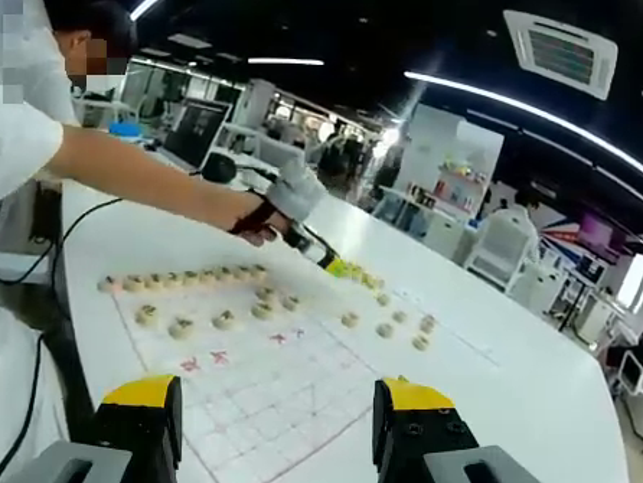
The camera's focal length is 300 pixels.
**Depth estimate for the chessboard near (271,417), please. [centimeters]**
24.8 centimeters

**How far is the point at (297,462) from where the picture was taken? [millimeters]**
210 millimeters

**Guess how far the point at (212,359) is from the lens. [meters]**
0.288 meters

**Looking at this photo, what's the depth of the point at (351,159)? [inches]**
199.3 inches

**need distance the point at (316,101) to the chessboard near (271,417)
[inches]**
214.4 inches

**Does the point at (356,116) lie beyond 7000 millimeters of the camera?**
no

